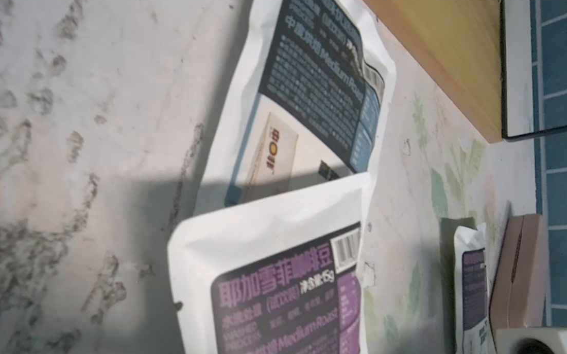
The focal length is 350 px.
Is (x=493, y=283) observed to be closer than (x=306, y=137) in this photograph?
No

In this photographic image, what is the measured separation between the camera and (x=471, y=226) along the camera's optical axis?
1.155 feet

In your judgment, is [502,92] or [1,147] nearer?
[1,147]

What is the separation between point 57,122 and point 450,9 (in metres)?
0.300

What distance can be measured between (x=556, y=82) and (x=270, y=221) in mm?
782

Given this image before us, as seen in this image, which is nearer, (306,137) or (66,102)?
(66,102)

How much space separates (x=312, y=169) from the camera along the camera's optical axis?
140 mm

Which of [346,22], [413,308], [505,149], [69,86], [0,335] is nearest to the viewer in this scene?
[0,335]

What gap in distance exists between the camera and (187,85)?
0.109 metres

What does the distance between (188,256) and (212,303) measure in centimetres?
1.4

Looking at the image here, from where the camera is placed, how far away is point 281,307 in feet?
0.340

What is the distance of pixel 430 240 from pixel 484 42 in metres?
0.204

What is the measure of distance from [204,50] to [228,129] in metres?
0.025

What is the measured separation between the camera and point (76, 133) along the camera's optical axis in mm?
79

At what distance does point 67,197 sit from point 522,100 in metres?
0.666

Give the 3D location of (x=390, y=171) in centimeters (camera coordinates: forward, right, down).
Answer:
(22.4, 5.9, 0.0)

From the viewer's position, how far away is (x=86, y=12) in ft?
0.285

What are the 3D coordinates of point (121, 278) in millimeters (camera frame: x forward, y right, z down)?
(82, -43, 25)

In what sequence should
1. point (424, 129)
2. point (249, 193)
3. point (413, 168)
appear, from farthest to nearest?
point (424, 129) → point (413, 168) → point (249, 193)

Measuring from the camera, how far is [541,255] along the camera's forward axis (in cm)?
44.1

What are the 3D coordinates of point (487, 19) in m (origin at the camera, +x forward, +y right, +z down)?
(0.396, 0.181, -0.131)

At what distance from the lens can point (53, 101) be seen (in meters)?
0.076

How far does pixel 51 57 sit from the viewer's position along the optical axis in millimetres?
78
